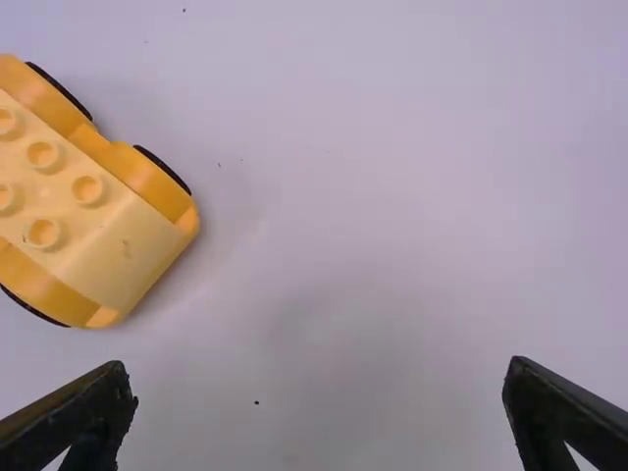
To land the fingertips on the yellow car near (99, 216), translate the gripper 6.4 centimetres left, 3.0 centimetres up and 3.3 centimetres forward.
